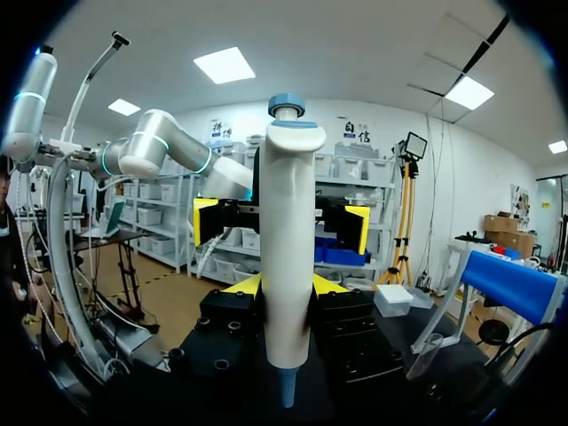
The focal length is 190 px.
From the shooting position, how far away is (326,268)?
2.125 m

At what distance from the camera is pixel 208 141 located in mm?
2666

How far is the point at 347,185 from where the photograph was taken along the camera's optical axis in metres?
2.087

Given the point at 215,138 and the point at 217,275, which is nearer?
the point at 217,275

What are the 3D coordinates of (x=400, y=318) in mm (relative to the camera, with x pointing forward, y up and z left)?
(438, -352, -360)

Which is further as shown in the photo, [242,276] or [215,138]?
[215,138]

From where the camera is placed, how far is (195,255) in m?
2.285

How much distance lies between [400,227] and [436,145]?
1.662 m

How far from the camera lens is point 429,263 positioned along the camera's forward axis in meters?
2.022

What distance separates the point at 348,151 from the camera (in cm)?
225.3

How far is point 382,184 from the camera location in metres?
1.688

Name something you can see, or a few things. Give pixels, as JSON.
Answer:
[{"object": "pipette", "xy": [286, 240]}]

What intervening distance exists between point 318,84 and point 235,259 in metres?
2.455

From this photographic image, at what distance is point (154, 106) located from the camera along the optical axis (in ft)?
7.905

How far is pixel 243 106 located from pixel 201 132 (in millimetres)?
832

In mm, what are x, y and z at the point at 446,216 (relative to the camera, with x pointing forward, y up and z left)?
(1977, -136, -2298)

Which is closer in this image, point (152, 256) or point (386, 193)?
point (386, 193)

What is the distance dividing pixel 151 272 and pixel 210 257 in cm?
95.2
